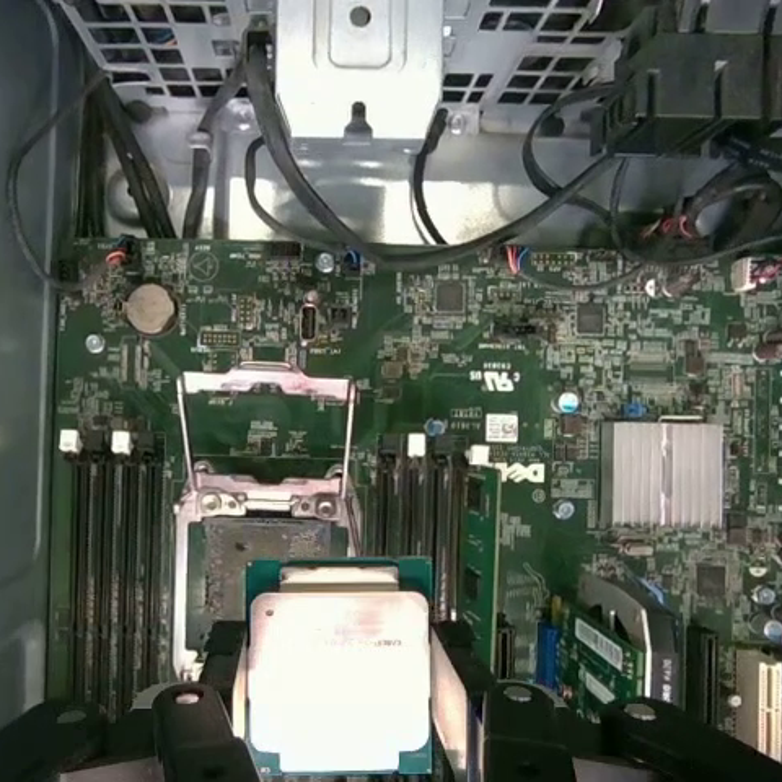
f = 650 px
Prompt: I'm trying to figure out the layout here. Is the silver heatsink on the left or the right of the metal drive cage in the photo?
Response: right

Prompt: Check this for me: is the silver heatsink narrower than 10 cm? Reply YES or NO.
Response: YES

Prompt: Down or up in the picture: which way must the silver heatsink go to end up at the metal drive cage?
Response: up

